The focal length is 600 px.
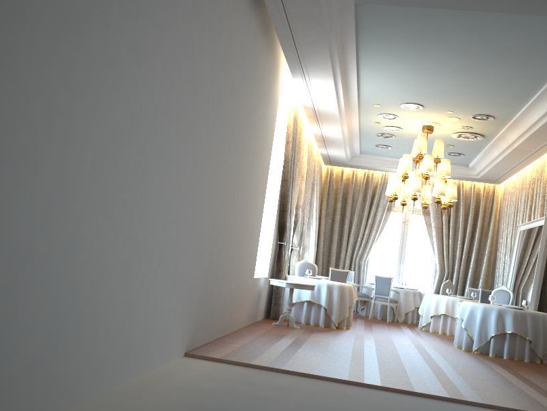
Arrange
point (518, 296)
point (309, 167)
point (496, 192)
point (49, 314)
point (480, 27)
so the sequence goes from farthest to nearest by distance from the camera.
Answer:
1. point (496, 192)
2. point (309, 167)
3. point (518, 296)
4. point (480, 27)
5. point (49, 314)

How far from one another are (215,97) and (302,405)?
3.19 metres

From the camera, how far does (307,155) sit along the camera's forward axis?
45.1 ft

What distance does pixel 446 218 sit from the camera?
1692cm

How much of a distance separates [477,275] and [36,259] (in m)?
15.4

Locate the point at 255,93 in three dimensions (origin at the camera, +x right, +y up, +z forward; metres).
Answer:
(-0.24, 1.53, 8.15)

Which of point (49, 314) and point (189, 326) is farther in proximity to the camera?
point (189, 326)

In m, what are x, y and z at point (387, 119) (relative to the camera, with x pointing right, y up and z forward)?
(2.38, 1.79, 12.46)

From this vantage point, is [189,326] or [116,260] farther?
[189,326]

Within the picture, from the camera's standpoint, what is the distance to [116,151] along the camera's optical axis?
4.07 metres

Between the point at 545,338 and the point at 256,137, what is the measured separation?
619 cm

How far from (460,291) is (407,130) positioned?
18.7ft

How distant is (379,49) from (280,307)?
517 centimetres

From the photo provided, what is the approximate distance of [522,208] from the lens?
14.3 m

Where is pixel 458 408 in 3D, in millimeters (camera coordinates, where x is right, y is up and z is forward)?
(1716, -1877, 5624)

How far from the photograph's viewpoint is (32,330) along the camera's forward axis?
130 inches

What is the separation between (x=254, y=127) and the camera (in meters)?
8.34

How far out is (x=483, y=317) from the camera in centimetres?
1047

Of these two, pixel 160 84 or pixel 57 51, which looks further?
pixel 160 84

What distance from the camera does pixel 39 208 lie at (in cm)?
321

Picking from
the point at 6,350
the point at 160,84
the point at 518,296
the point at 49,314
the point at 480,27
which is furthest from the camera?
the point at 518,296

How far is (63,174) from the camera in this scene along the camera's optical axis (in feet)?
11.2

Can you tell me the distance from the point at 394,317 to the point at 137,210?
11.9 metres
